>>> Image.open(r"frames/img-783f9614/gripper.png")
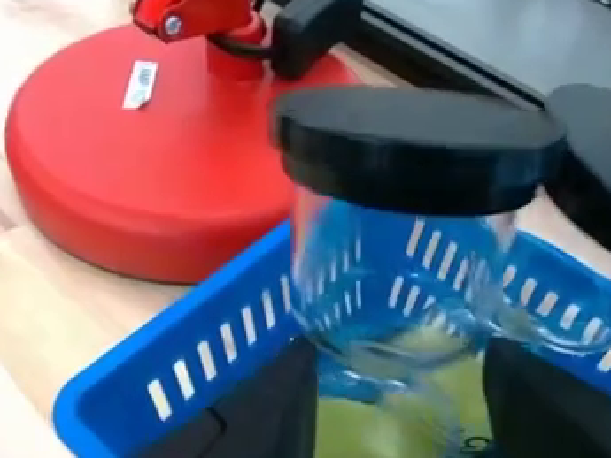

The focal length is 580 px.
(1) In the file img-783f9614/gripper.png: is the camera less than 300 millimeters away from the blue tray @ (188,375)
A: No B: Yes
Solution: B
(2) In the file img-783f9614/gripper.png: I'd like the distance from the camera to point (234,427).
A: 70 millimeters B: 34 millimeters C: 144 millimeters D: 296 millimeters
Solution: A
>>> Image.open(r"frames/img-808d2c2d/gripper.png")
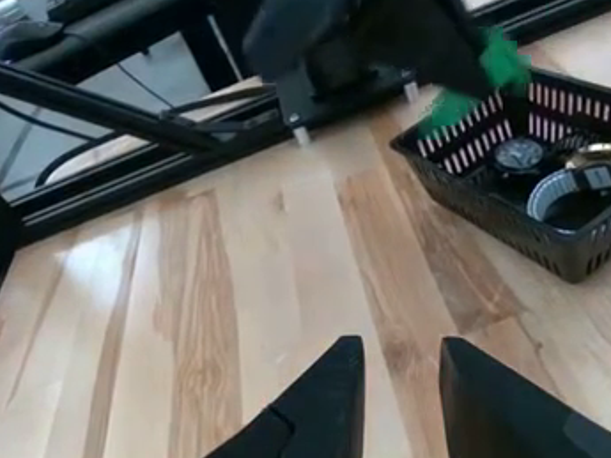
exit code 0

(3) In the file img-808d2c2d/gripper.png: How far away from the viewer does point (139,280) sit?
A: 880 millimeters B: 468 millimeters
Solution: B
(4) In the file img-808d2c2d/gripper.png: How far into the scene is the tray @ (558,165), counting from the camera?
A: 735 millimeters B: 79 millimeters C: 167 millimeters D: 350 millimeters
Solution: D
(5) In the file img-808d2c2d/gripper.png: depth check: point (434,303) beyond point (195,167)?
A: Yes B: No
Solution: B
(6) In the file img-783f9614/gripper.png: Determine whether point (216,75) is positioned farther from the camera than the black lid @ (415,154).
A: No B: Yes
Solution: B
